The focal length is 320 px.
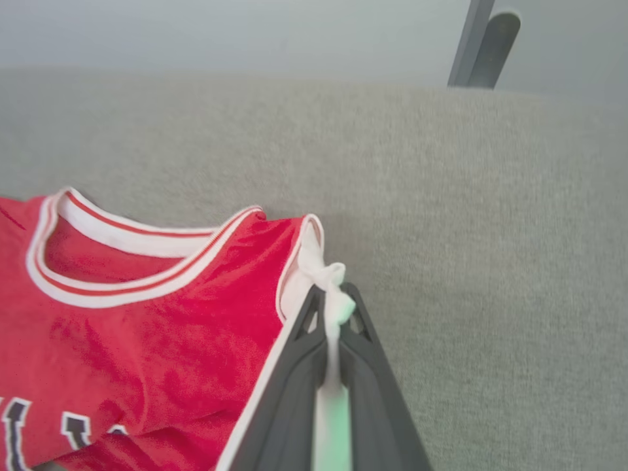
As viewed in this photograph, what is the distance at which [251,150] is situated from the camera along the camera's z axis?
0.818ft

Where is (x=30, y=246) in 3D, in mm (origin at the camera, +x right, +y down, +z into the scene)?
(-190, 7, 217)

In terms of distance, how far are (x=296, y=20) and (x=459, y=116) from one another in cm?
29.4

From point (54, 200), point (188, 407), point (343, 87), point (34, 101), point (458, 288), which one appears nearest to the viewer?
point (188, 407)

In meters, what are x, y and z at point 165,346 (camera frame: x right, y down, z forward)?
(-0.080, 0.060, 0.177)

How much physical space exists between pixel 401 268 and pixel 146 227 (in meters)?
0.175

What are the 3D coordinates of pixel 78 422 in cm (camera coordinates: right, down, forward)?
(-11.8, 9.4, 16.2)

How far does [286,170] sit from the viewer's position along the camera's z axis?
0.779ft

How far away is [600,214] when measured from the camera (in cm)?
20.8

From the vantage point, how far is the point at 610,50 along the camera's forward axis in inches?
16.54

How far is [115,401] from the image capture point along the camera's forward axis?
0.165 m

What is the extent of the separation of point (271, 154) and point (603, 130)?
260 mm

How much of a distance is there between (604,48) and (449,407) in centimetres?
55.5

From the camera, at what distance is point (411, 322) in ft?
0.619

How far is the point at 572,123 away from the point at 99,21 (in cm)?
62.8

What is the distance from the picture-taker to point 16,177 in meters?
0.268

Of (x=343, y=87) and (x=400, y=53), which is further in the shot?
(x=400, y=53)

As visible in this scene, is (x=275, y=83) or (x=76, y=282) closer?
(x=76, y=282)

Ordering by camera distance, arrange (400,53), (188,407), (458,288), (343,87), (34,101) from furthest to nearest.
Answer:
1. (400,53)
2. (34,101)
3. (343,87)
4. (458,288)
5. (188,407)

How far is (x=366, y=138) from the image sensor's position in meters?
0.245

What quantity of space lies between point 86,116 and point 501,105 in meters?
0.356

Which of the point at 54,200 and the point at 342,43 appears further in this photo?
the point at 342,43

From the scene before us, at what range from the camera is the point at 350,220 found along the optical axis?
0.216m
